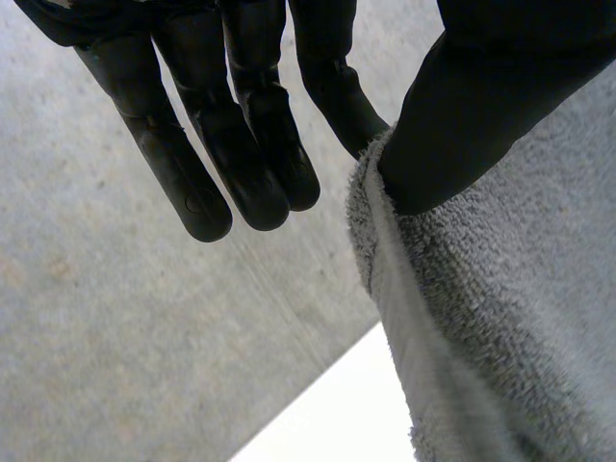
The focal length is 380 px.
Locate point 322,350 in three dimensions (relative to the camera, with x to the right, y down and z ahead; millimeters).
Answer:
(26, 219, 710)

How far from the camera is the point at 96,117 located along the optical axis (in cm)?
60.3

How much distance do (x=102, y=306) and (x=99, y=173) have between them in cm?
20.9

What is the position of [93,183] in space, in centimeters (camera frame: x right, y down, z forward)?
(-33.9, -8.0, 59.2)

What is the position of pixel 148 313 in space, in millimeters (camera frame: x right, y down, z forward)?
(-257, 127, 603)

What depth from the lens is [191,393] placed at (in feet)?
2.016

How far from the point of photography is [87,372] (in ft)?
1.843

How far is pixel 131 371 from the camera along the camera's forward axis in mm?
585

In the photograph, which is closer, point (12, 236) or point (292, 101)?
point (12, 236)

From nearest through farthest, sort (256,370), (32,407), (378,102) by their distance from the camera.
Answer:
(32,407), (256,370), (378,102)

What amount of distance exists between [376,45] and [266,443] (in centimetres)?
82.2

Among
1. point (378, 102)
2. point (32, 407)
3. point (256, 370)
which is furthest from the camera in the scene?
point (378, 102)

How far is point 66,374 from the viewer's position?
552mm

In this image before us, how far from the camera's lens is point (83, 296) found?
570 millimetres

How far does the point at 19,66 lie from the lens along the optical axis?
0.569 meters

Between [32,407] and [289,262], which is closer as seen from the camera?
[32,407]

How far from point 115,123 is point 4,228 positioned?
225 mm

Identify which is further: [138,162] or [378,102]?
[378,102]

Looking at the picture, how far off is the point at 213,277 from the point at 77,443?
1.007ft

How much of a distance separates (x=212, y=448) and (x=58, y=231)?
1.384ft

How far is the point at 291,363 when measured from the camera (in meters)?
0.684

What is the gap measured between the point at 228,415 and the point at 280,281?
242 millimetres

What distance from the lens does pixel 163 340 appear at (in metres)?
0.607
